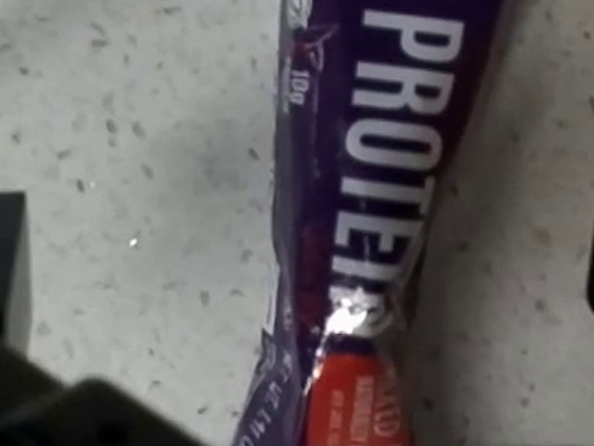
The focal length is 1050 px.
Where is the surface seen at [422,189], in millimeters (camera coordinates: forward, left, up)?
(187, -21, 6)

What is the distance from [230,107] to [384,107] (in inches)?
1.44

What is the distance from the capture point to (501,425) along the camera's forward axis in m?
0.233

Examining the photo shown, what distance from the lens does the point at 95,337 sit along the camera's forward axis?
0.727ft

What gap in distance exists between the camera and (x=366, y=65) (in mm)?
183

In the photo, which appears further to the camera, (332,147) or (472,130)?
(472,130)

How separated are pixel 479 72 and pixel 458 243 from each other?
4.3cm

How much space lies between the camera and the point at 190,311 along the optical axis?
8.70 inches

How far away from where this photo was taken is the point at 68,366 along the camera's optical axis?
0.223 metres

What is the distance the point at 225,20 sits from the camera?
0.201 m

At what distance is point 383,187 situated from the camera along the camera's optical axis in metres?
0.185

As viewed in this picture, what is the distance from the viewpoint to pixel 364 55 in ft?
0.600

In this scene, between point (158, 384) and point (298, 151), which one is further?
point (158, 384)

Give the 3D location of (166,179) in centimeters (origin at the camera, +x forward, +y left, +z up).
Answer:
(21.1, 2.6, 0.9)

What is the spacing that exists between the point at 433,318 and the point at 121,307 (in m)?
0.064

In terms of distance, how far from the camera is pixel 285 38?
0.626 feet

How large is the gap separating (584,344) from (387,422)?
0.053m

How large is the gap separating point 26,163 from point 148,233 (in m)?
0.029

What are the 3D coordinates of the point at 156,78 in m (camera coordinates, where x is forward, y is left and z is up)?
(0.204, 0.028, 0.028)

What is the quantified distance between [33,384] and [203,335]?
121mm
